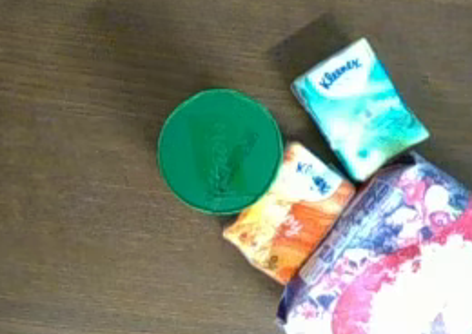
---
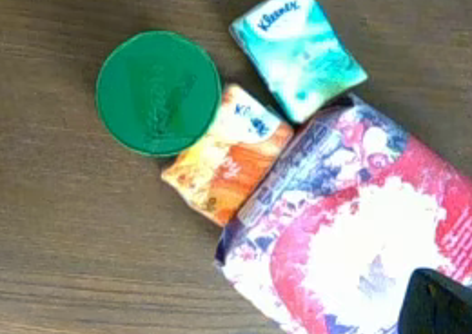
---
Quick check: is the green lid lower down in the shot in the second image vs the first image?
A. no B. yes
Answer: A
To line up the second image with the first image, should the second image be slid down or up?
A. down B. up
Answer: A
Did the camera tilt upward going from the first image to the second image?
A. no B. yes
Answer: A
